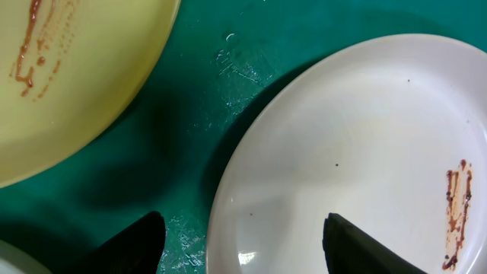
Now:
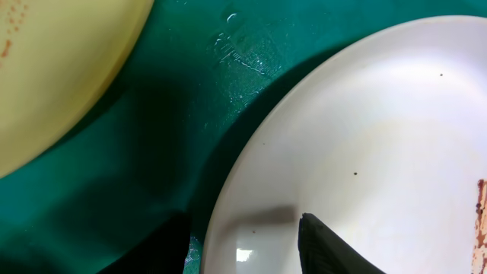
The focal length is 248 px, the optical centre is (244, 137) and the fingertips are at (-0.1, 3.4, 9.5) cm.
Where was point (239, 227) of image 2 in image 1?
[238, 212]
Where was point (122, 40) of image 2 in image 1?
[147, 58]
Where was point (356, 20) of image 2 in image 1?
[334, 36]
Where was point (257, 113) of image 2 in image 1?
[252, 113]
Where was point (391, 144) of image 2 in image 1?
[367, 139]
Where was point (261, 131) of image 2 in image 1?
[255, 128]
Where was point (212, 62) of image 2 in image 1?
[215, 73]
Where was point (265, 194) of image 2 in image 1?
[260, 181]
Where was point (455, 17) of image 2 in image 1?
[409, 35]
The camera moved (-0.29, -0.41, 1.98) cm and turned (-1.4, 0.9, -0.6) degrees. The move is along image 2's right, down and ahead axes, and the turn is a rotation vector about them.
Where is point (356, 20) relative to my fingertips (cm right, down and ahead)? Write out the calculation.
Same point in image 1: (334, 36)
Lens distortion: small
Corrected for the turn = (334, 36) rotated by (1.4, -0.9, 0.6) degrees = (332, 30)
Shift in x = 332 - 356 = -24 px
Pixels from centre = 332 - 244 = 88 px
Depth = (focal length * move right - pixels from centre * move ahead) / shift = (248 * (-0.29) - 88 * 1.98) / (-24) = (-71.92 - 174.24) / (-24) = -246.16 / (-24) = 10.3 cm
Right of the camera = (x - centre x) * depth / focal length = (356 - 244) * 10.3 / 248 = 4.7 cm
Down from the camera = (y - centre y) * depth / focal length = (20 - 137) * 10.3 / 248 = -4.9 cm
Offset = (right, down, depth) - fingertips = (4.7, -4.9, 10.3) - (-0.1, 3.4, 9.5) = (4.8, -8.3, 0.8) cm
Between the fingers? no
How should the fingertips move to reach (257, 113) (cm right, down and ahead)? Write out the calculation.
Same point in image 1: (252, 113)
Lens distortion: small
Corrected for the turn = (252, 113) rotated by (1.4, -0.9, 0.6) degrees = (248, 107)
Shift in x = 248 - 257 = -9 px, too small to triangulate
Estimated depth: about 9.7 cm
Right of the camera = (x - centre x) * depth / focal length = (257 - 244) * 9.7 / 248 = 0.5 cm
Down from the camera = (y - centre y) * depth / focal length = (113 - 137) * 9.7 / 248 = -0.9 cm
Offset = (right, down, depth) - fingertips = (0.5, -0.9, 9.7) - (-0.1, 3.4, 9.5) = (0.6, -4.3, 0.2) cm
Between the fingers? no
